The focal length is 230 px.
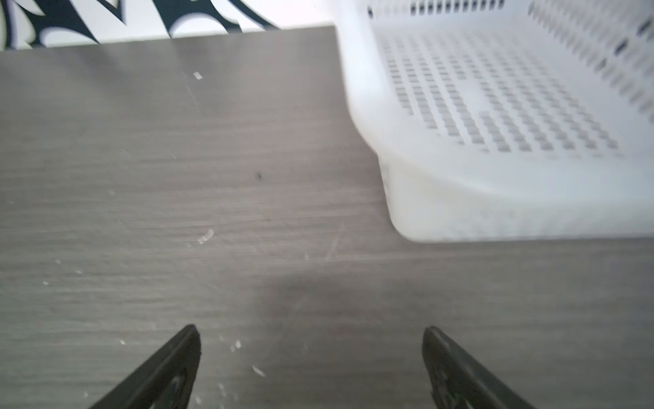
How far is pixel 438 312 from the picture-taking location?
0.128 m

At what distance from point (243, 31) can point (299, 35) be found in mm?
87

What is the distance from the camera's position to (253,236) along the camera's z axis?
162 millimetres

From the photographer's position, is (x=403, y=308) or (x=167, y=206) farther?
(x=167, y=206)

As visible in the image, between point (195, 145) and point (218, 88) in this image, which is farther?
point (218, 88)

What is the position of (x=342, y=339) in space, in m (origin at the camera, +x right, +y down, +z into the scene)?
(0.016, 0.068, 0.126)

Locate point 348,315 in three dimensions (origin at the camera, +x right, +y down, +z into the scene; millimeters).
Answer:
(20, 59, 131)

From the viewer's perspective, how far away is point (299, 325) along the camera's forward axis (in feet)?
0.428

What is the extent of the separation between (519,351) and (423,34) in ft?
0.988

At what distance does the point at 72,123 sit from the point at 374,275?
339mm

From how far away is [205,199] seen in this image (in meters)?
0.181

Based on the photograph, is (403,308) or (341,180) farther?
(341,180)

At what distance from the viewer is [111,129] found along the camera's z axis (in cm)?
23.6

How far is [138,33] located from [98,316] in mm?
416

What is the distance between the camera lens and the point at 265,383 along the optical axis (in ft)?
0.387

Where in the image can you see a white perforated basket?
(460, 212)

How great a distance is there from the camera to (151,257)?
0.521ft

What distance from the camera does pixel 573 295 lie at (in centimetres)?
12.7
